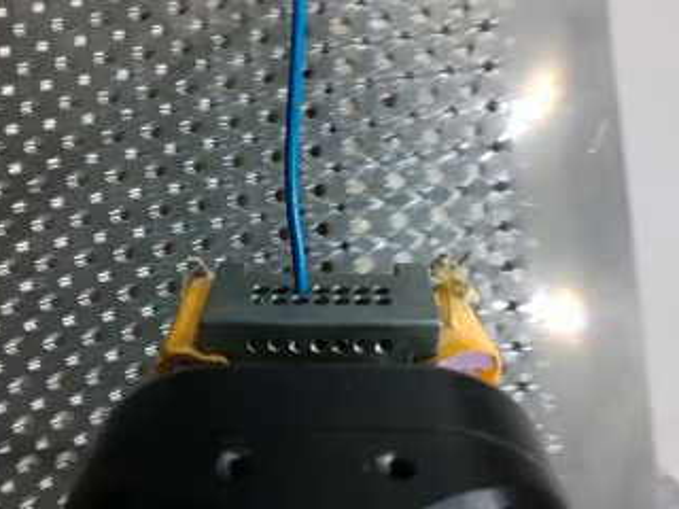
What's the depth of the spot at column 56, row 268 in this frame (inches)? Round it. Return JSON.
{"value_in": 13}

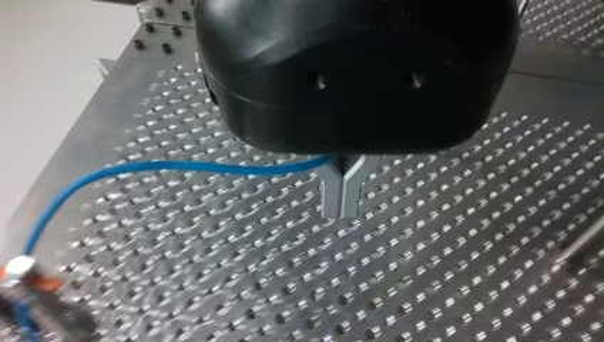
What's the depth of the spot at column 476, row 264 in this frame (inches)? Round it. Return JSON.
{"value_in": 13}

